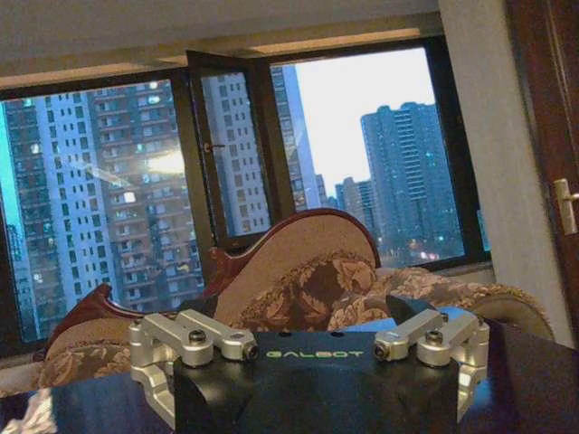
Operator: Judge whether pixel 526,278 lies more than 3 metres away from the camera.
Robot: No.
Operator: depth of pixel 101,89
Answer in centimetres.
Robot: 242.2 centimetres.
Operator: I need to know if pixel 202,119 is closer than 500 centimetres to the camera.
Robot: Yes.
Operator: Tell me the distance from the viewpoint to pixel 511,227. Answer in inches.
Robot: 70.0 inches.
